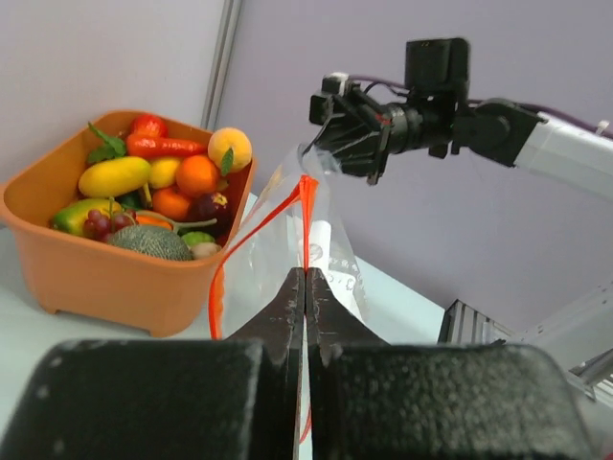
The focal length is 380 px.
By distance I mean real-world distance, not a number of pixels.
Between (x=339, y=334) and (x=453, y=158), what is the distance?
73.4 centimetres

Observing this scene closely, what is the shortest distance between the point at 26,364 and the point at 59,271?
119 mm

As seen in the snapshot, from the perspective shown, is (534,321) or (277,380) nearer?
(277,380)

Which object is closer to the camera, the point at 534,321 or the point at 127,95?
the point at 127,95

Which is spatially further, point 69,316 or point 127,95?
point 127,95

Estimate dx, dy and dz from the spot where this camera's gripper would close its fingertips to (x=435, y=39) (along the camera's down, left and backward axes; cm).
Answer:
(-21.7, -13.9, -24.9)

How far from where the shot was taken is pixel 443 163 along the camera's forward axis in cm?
75.4

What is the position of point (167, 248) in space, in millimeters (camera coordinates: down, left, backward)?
(28, 182, -485)

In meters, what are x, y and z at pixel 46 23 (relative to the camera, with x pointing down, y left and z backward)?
(-0.271, 0.350, -0.502)

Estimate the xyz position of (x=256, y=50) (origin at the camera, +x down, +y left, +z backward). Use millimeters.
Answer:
(-390, 114, -829)

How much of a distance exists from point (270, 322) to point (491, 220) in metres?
0.769

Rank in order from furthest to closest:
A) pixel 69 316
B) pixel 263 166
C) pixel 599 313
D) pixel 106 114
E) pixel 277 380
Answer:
pixel 263 166 > pixel 106 114 > pixel 69 316 > pixel 599 313 > pixel 277 380

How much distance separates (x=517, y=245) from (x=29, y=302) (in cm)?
84.8

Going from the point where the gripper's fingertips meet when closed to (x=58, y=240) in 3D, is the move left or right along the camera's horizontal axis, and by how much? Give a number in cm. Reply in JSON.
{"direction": "left", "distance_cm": 26.7}

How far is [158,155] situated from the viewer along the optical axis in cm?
64.4

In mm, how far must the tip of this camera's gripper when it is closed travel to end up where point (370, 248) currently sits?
767

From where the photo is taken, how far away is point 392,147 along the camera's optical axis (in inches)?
15.69

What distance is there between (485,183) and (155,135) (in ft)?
2.067

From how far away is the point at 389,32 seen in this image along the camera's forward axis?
706 millimetres

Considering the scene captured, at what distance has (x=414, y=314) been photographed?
2.517 feet

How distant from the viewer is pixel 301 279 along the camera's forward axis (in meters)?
0.132

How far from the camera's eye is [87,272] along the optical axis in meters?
0.439

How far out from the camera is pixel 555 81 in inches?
24.77

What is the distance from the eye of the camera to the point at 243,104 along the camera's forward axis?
2.938 feet

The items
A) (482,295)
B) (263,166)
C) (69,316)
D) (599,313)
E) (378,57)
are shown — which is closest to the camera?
(599,313)

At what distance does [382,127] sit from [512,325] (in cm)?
68.1

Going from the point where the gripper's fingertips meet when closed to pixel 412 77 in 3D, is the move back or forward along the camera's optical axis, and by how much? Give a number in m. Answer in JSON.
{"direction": "forward", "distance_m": 0.280}
